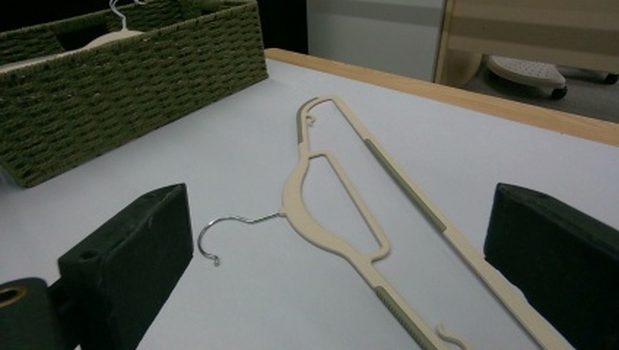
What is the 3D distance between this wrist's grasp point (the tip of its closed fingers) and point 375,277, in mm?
144

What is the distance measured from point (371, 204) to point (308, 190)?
64mm

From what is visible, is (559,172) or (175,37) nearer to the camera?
(559,172)

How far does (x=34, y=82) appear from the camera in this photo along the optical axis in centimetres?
33.2

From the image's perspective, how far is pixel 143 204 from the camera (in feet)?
0.251

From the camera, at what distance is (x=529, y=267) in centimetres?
7.6

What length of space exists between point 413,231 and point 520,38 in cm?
131.5

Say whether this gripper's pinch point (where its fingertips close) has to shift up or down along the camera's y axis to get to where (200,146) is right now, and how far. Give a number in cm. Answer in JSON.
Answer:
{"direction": "up", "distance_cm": 4.2}

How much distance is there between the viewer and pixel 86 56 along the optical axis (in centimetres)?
35.5

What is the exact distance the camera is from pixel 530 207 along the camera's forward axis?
0.074 meters

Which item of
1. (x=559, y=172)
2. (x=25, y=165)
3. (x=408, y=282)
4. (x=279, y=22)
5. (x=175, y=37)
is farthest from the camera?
(x=279, y=22)

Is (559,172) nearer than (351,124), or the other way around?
(559,172)

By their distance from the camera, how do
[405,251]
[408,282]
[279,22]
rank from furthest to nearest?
[279,22] → [405,251] → [408,282]

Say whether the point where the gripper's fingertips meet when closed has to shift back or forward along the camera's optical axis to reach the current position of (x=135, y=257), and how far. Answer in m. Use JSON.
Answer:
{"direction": "back", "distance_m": 0.046}

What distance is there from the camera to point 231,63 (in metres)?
0.487

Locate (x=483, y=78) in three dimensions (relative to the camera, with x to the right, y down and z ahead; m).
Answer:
(1.009, -0.558, 1.818)

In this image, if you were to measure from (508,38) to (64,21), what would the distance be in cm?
140.9

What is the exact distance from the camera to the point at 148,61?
40.1cm

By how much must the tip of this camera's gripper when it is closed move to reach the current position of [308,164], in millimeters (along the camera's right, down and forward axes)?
(-9, -18, 236)

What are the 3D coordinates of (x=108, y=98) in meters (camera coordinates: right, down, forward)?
(-0.244, -0.093, 0.385)

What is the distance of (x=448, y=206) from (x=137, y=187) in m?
0.319

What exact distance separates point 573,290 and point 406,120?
0.356 m

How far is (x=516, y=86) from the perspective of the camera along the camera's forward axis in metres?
1.700

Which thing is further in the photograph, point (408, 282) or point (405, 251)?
point (405, 251)

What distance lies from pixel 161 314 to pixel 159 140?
0.843 ft

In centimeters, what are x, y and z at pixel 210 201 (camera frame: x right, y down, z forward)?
(-9.8, 2.7, 31.7)

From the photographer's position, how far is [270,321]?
216mm
